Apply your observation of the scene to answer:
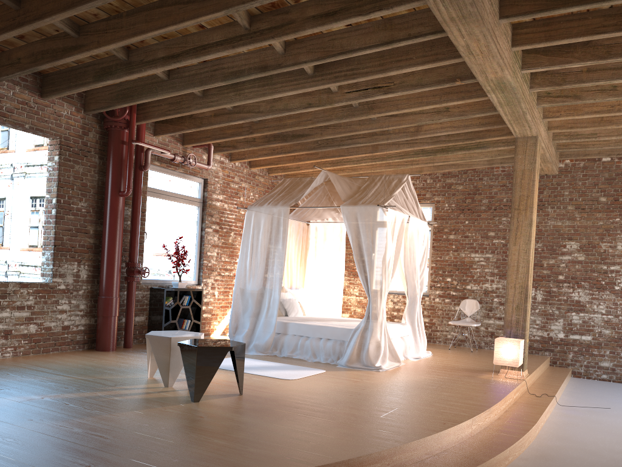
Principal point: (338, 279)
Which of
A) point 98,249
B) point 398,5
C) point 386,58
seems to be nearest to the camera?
point 398,5

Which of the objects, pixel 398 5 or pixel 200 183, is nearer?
pixel 398 5

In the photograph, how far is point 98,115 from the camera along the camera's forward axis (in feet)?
23.4

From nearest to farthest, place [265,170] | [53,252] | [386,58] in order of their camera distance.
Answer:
[386,58] < [53,252] < [265,170]

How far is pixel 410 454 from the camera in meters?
3.86

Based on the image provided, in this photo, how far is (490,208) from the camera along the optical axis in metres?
9.76

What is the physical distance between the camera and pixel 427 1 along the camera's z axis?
376 cm

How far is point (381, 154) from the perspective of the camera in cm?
945

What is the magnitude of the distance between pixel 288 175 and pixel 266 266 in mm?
3815

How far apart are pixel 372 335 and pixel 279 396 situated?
210 cm

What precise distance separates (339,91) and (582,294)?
5427 millimetres

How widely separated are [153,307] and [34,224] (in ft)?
63.6

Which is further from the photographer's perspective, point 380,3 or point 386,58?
point 386,58

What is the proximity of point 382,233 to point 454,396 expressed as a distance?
7.78 ft

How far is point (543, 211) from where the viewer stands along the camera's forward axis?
933 centimetres

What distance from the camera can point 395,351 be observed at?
283 inches

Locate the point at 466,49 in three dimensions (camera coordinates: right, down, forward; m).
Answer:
(1.07, -1.93, 4.50)

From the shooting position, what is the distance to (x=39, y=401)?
14.4 feet

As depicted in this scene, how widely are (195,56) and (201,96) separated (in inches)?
60.1

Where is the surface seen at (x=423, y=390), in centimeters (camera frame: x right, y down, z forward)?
(93, 118, 575)

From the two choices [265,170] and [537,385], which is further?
[265,170]

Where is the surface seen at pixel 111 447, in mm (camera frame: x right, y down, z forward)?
(-1421, 1057, 3376)

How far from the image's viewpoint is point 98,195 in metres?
7.19
